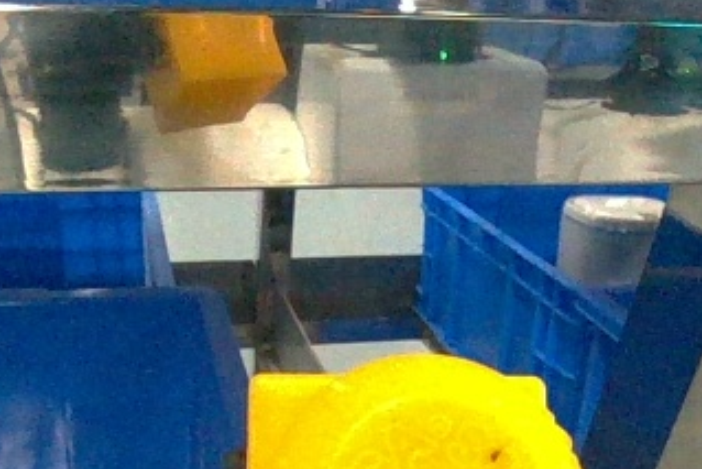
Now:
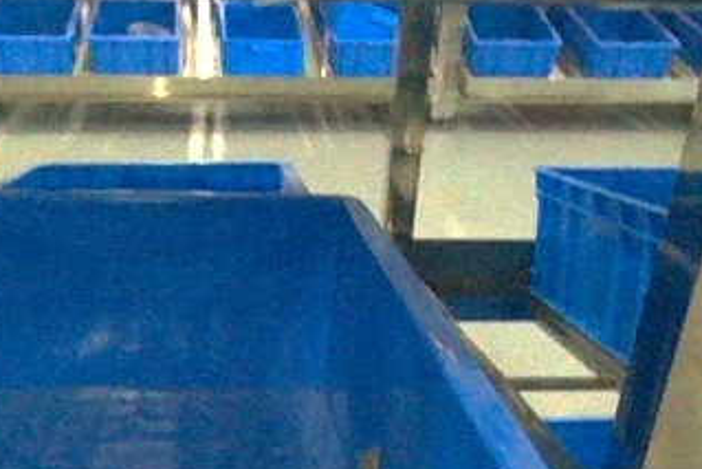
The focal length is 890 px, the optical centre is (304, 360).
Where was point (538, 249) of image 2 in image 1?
[425, 269]
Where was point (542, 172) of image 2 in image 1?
[426, 187]
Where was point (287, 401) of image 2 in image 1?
out of view
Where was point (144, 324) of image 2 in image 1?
out of view
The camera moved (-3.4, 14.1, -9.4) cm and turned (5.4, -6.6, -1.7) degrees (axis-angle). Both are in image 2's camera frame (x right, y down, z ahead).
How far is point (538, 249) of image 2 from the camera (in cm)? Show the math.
Same point in image 1: (425, 269)
Lens distortion: small
Without the rotation = (425, 269) rotated by (-5.4, 6.6, 1.7) degrees = (532, 357)
Disparity in y = 357 - 249 = 108 px
Pixels from centre = 357 - 360 = -3 px
Depth = (focal length * move down - pixels from centre * move ahead) / disparity = (890 * 14.1 - (-3) * (-9.4)) / 108 = (12549 - 28.2) / 108 = 12520.8 / 108 = 115.9 cm
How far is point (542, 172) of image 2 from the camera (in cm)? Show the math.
Same point in image 1: (426, 187)
Lens distortion: small
Without the rotation = (426, 187) rotated by (-5.4, 6.6, 1.7) degrees = (534, 275)
Disparity in y = 275 - 172 = 103 px
Pixels from centre = 275 - 360 = -85 px
Depth = (focal length * move down - pixels from centre * move ahead) / disparity = (890 * 14.1 - (-85) * (-9.4)) / 103 = (12549 - 799) / 103 = 11750 / 103 = 114.1 cm
